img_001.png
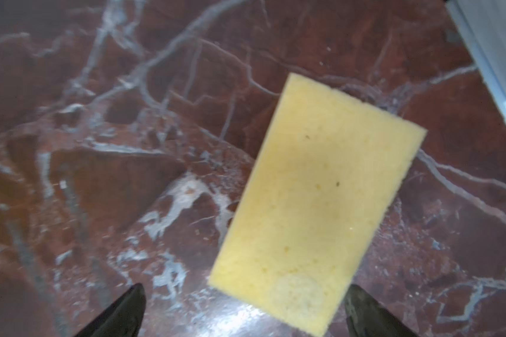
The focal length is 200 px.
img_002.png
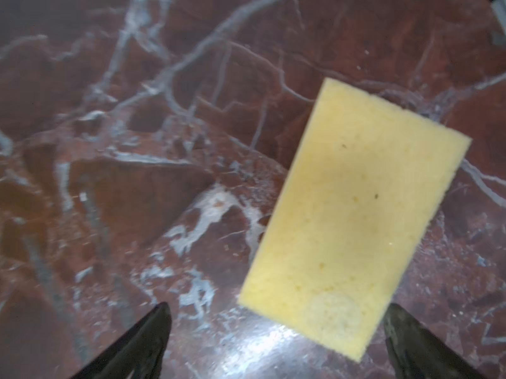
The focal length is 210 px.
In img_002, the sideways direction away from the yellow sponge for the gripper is left.
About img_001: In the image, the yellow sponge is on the right.
